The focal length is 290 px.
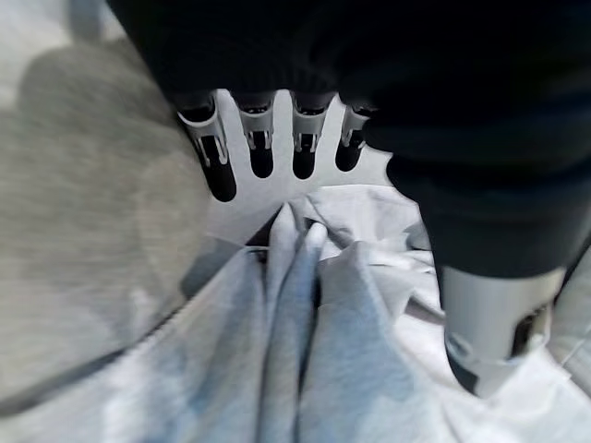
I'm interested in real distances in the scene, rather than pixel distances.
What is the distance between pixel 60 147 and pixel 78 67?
24 mm

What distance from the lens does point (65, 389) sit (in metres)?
0.105

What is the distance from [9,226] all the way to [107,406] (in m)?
0.073

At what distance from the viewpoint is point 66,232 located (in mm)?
93

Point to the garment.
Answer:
(305, 304)

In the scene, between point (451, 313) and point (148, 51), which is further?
point (451, 313)

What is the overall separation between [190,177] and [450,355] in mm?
120

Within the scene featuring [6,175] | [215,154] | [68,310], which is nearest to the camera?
[6,175]

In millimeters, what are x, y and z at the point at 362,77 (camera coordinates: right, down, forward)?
(13, -34, 60)

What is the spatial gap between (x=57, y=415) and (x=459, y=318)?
0.456 ft

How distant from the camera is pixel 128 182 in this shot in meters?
0.104

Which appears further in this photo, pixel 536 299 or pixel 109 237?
pixel 109 237

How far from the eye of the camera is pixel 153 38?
0.210 feet

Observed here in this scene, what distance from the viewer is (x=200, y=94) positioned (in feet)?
0.271

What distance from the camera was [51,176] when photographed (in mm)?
86

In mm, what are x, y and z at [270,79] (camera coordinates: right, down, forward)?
(-8, -41, 75)

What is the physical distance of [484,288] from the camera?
0.254 feet

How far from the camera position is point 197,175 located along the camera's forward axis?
128 mm
